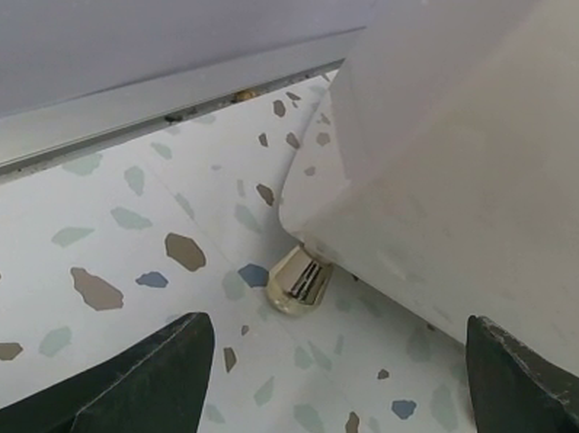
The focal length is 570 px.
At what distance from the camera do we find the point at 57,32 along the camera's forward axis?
236 millimetres

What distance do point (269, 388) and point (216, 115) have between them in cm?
14.1

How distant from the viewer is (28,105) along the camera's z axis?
9.98 inches

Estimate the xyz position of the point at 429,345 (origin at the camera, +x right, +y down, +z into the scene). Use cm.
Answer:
(7.4, 6.7, 28.9)

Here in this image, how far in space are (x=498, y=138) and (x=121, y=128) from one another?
192 millimetres

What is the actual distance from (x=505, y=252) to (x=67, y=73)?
0.648ft

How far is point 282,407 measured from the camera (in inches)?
8.76

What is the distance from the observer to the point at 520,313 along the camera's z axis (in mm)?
176

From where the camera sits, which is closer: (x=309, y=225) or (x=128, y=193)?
(x=309, y=225)

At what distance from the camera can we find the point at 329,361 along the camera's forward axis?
0.248 metres

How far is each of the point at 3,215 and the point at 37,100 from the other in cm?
6.9

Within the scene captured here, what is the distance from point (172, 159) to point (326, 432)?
0.136 meters

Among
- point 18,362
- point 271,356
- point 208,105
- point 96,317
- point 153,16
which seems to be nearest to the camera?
point 18,362

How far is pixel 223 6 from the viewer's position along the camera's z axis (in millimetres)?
309

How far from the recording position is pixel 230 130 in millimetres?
296

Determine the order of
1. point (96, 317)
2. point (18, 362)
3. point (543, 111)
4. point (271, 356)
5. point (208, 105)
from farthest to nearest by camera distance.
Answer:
point (208, 105), point (271, 356), point (96, 317), point (18, 362), point (543, 111)

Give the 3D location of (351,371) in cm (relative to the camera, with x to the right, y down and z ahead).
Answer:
(2.8, 6.9, 25.1)

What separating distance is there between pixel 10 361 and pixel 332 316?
0.131m

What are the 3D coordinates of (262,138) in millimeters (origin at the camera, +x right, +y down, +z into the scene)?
(-13, -41, 307)

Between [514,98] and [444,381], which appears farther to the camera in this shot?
[444,381]

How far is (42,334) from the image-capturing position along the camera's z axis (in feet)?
0.629

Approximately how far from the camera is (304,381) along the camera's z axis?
235mm

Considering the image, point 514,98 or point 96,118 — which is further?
point 96,118
